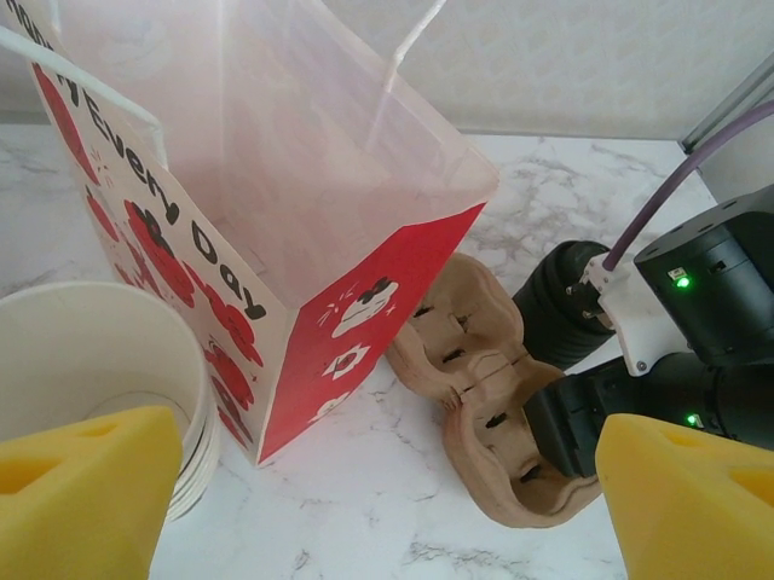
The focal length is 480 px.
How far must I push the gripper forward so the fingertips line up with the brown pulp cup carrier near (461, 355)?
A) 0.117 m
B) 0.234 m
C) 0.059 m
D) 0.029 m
B) 0.234 m

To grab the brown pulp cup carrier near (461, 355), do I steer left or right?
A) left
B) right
B) right

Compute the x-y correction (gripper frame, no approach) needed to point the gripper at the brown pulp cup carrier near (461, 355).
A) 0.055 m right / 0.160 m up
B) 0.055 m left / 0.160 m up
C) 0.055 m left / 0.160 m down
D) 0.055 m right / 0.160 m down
D) 0.055 m right / 0.160 m down

